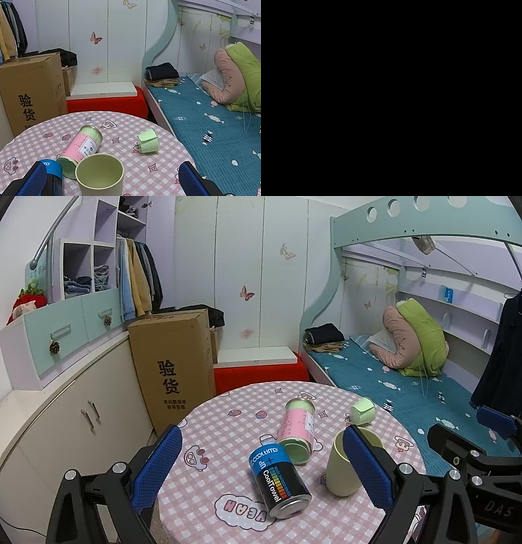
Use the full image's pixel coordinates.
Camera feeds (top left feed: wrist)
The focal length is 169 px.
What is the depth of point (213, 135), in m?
0.946
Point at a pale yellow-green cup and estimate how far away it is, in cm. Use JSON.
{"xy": [100, 183], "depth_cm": 31.9}
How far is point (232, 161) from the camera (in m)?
0.731
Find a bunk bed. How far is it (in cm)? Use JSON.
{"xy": [236, 136], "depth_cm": 90.5}
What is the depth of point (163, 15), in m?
1.512
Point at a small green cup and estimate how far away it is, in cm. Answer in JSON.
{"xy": [148, 141], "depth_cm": 41.8}
